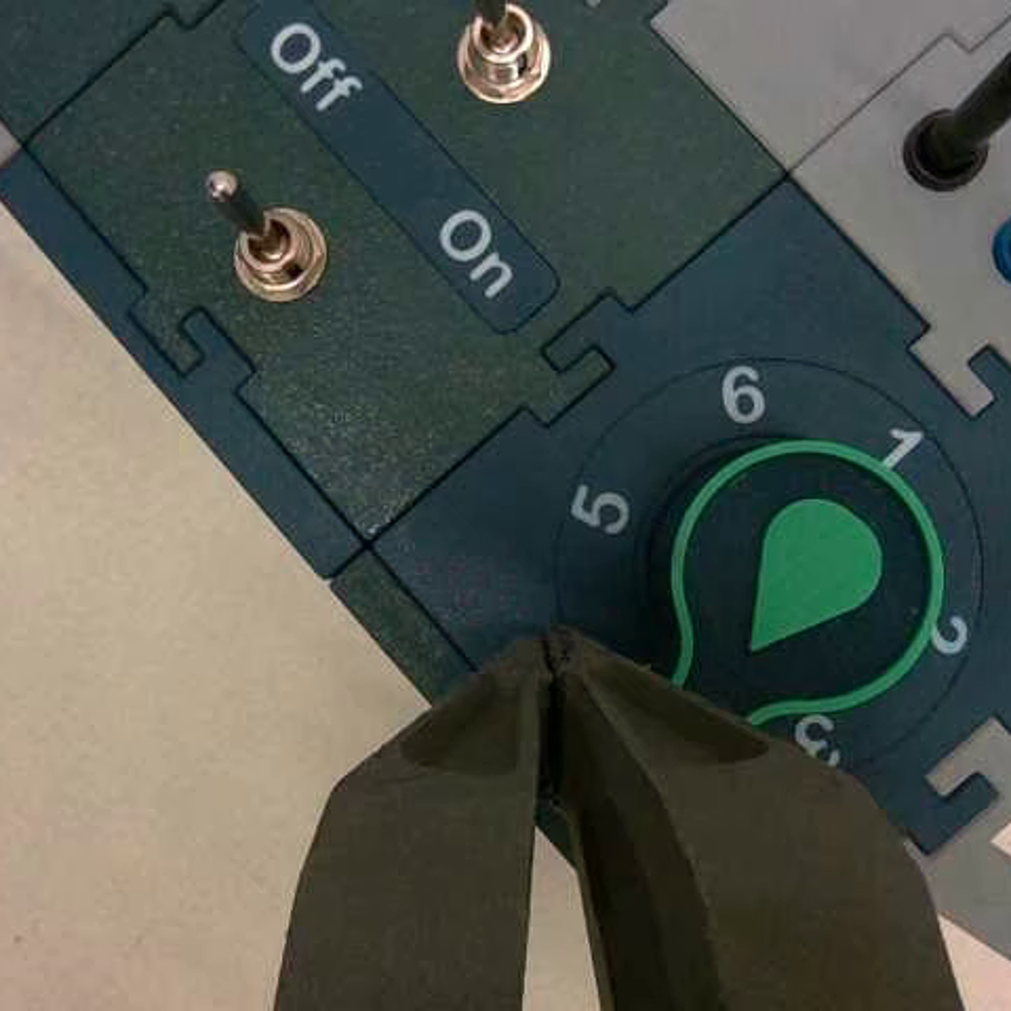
Not the length, the width: how wide is the small green teardrop knob near x=811, y=576 (centimeters)?
4.1
Depth estimate for the small green teardrop knob near x=811, y=576, please. (in centimeters)
13.4
